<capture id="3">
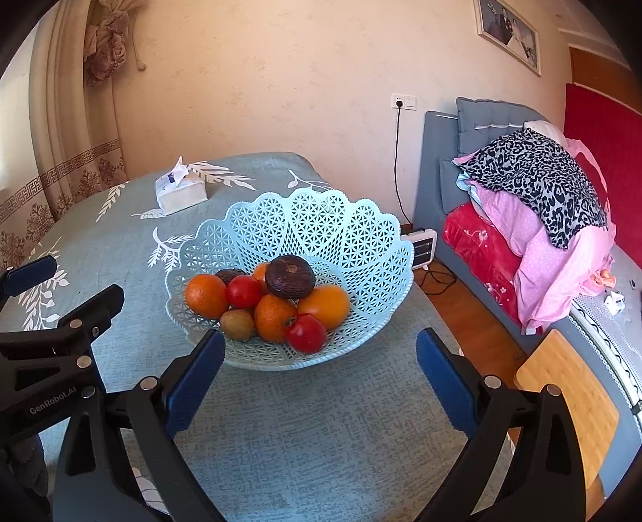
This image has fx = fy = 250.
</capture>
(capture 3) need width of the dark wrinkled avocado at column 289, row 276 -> That'd be about 40 mm.
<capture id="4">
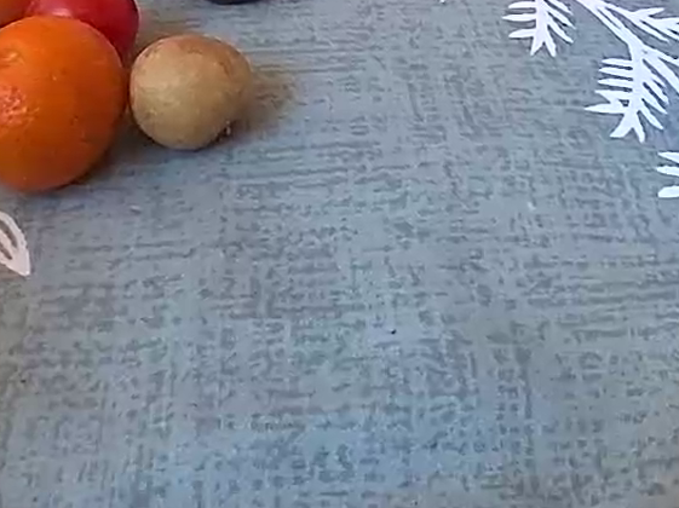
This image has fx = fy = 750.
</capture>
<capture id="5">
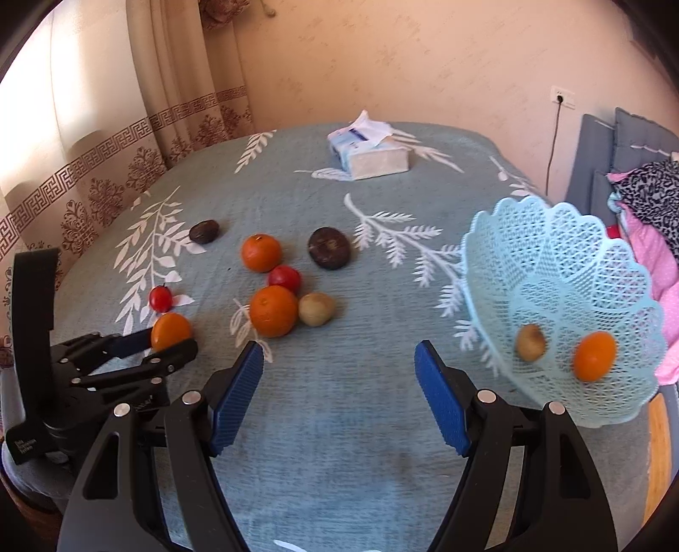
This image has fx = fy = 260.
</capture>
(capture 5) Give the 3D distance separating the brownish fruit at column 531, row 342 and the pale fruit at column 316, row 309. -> Best guess: 161 mm.
